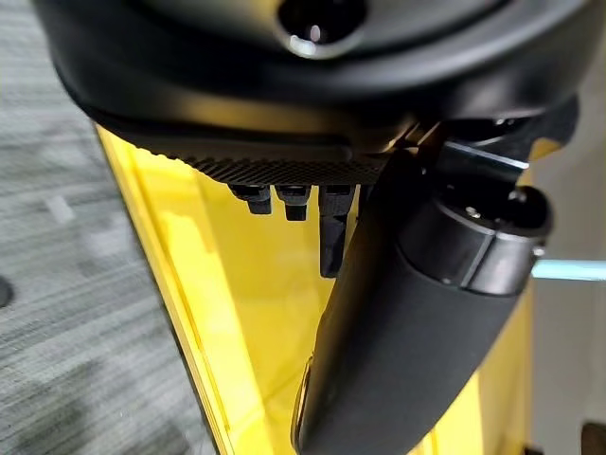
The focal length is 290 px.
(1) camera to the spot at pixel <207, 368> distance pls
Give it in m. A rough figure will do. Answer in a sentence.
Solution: The depth is 0.50 metres.
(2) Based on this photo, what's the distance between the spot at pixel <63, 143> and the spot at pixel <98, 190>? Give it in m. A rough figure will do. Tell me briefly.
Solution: Approximately 0.09 metres.
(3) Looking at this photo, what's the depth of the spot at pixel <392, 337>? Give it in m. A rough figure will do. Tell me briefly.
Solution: Depth: 0.08 metres.
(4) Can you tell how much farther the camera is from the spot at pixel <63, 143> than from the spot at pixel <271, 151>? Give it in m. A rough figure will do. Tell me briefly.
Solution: Around 0.44 metres, I think.
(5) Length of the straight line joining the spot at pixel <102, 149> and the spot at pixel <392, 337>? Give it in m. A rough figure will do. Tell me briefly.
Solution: Around 0.67 metres.
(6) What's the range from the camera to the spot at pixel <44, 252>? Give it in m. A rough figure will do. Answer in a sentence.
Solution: Its depth is about 0.49 metres.
